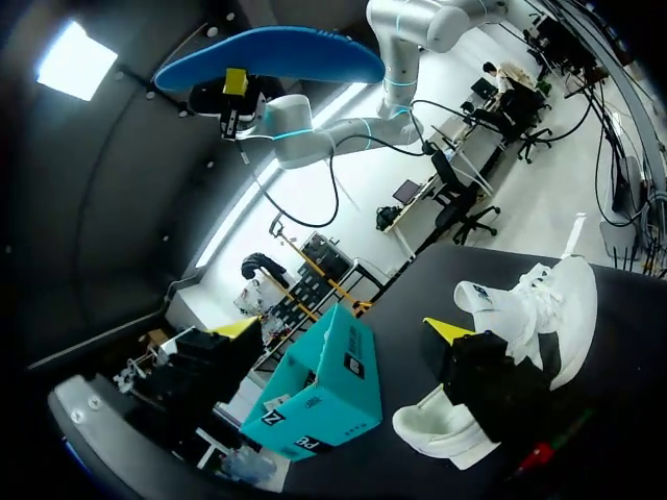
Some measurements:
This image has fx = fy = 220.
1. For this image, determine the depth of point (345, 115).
Roughly 2.95 meters.
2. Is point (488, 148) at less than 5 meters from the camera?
Yes.
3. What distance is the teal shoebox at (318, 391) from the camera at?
About 0.29 meters from the camera.
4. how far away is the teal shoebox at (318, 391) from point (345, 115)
About 3.47 meters.
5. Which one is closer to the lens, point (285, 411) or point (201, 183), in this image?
Point (285, 411) is the nearer one.
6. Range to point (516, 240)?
Its depth is about 1.37 meters.
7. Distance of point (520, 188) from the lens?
1.72 meters or so.
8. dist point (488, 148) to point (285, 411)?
3.99 meters or so.
